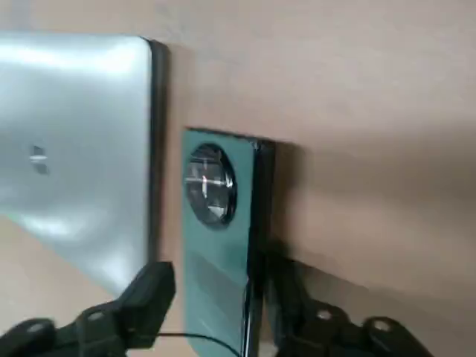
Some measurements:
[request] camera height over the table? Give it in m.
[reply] Roughly 0.138m
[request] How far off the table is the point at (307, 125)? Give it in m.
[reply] Roughly 0.000m
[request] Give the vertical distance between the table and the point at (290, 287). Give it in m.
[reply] Roughly 0.038m
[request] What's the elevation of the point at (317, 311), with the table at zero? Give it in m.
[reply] Roughly 0.050m
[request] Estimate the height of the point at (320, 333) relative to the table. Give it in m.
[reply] Roughly 0.060m
